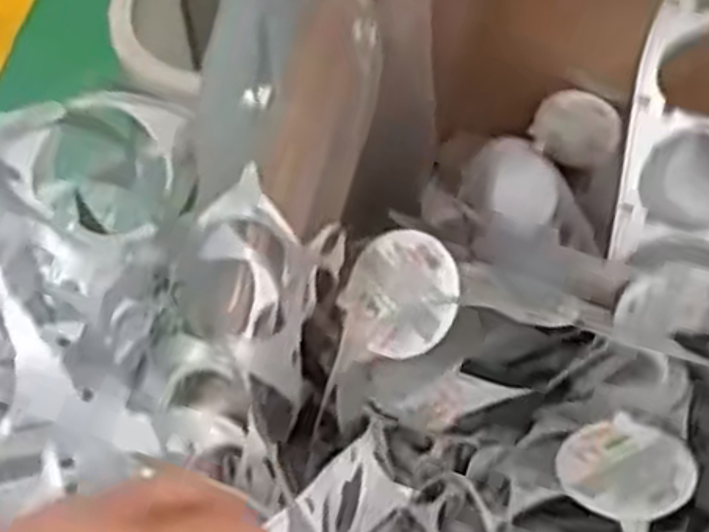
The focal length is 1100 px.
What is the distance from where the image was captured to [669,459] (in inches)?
18.12

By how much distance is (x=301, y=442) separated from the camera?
0.45 m

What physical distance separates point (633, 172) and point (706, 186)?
13.4 centimetres

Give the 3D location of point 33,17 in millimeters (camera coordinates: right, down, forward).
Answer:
(-433, -335, 1461)

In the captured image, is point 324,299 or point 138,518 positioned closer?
point 138,518

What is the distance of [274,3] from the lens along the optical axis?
0.48 meters

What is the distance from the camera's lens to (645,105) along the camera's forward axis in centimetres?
52.5

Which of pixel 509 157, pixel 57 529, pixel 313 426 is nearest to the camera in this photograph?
pixel 57 529

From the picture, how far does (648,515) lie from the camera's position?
17.18 inches

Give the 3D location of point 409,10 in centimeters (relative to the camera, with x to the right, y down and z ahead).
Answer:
(2.9, -13.6, 58.3)

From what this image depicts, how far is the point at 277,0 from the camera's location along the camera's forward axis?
0.48 m

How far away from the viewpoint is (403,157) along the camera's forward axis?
0.72 metres

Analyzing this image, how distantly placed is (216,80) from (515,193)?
0.22 m

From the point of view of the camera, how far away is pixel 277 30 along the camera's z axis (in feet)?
1.56

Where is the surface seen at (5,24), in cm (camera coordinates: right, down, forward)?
(-47.7, -33.1, 148.0)

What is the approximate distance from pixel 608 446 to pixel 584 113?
1.014 feet

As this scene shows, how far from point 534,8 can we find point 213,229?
330mm

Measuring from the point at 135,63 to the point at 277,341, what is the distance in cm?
48.0

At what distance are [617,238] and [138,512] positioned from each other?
1.201 ft

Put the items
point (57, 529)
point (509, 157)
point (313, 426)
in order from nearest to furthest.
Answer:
point (57, 529) < point (313, 426) < point (509, 157)

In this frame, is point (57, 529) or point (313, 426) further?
point (313, 426)

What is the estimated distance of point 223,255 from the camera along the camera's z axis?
1.365ft

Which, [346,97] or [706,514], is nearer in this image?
[346,97]
